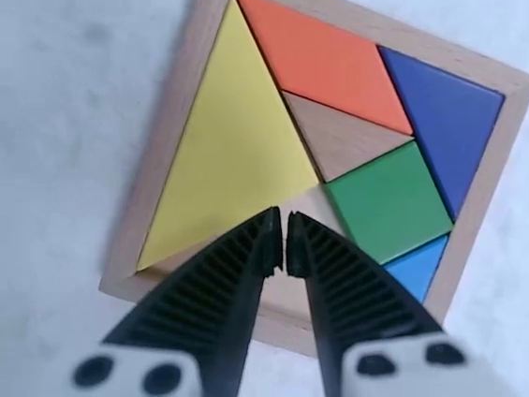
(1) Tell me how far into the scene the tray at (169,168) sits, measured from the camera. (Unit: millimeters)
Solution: 151
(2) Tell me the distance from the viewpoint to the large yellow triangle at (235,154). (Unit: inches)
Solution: 6
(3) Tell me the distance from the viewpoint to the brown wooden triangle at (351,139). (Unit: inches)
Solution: 6
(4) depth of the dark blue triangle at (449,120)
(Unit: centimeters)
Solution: 15
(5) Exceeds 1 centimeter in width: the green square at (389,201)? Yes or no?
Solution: Yes
